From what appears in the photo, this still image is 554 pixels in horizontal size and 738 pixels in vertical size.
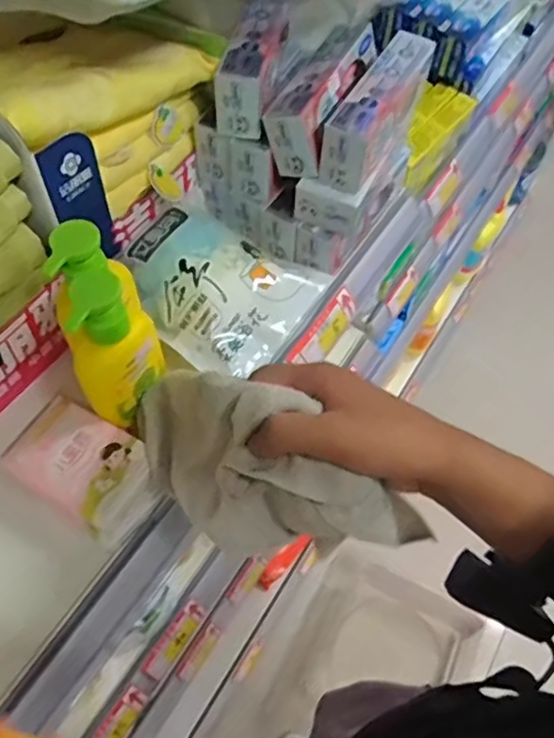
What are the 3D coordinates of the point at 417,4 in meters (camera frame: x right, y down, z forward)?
(0.160, -0.413, 0.713)

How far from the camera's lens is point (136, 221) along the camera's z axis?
55.5cm

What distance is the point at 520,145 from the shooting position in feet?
5.30

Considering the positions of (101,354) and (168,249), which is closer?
(101,354)

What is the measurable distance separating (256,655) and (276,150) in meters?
1.08

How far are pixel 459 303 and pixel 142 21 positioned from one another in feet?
4.62

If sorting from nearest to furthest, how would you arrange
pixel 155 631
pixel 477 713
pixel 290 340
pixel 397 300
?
pixel 477 713, pixel 290 340, pixel 155 631, pixel 397 300

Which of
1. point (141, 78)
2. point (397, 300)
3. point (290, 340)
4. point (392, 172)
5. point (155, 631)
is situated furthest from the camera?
point (397, 300)

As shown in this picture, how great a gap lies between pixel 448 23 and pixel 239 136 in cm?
32.7

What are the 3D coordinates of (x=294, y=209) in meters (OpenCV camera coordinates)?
(0.016, -0.142, 0.565)

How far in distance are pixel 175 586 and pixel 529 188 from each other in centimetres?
183.8

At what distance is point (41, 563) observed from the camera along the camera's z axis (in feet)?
1.49

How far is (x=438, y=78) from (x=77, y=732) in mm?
789

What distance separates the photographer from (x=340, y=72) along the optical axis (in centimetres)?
53.4

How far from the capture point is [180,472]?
0.43 m

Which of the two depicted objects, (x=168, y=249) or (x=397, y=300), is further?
(x=397, y=300)

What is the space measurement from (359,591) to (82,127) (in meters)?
1.18

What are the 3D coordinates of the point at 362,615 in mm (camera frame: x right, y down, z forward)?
(186, 539, 1375)

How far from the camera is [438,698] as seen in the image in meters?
0.50

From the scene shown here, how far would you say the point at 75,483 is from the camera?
0.46m

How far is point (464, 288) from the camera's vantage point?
5.758 feet

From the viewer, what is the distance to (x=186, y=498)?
0.42m

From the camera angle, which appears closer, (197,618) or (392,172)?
(392,172)
